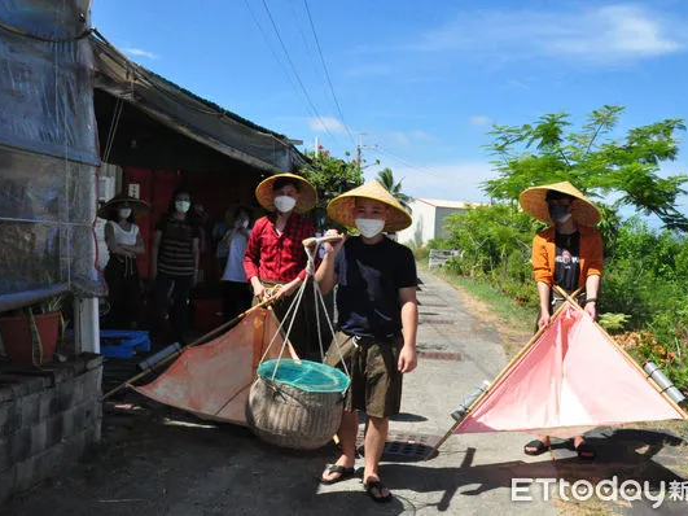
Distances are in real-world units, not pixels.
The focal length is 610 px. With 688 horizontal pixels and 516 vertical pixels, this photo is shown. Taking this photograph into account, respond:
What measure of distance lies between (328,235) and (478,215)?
57.8 ft

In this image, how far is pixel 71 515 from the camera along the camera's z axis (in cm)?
331

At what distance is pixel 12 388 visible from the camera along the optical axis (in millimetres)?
3350

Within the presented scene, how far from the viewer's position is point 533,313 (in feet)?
43.9

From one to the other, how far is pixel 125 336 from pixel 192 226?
1.55 m

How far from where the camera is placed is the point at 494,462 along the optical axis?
440 centimetres

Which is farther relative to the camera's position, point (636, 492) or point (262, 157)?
point (262, 157)

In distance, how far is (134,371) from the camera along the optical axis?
5.89m

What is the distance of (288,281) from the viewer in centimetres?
477

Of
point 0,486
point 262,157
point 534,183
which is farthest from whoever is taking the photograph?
point 534,183

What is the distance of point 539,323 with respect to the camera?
181 inches

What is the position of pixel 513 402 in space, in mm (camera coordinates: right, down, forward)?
(1185, 1008, 4199)

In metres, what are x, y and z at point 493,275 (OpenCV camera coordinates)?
(5.68, 0.67, 22.96)

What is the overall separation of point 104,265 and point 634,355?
618 centimetres

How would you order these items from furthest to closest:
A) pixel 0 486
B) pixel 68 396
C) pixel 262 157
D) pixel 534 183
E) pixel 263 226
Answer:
pixel 534 183 > pixel 262 157 > pixel 263 226 > pixel 68 396 > pixel 0 486

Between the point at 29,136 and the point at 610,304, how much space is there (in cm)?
1030

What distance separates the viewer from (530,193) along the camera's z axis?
15.9ft

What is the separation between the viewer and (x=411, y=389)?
6.50m

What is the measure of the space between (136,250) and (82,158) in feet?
11.3

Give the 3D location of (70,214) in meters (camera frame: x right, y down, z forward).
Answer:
(-1.72, -0.27, 3.85)

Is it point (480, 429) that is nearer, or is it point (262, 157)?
point (480, 429)

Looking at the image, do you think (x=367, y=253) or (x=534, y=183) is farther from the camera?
(x=534, y=183)

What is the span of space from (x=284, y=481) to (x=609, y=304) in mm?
8992
